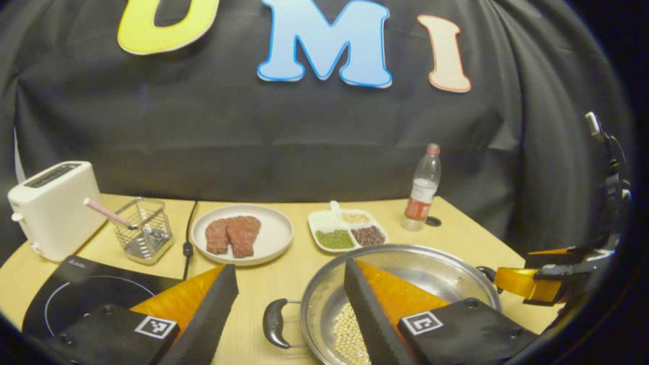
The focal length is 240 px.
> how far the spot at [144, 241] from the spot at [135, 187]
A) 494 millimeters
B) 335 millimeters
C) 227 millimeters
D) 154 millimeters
B)
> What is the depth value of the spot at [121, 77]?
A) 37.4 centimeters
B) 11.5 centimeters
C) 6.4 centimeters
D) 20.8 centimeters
A)
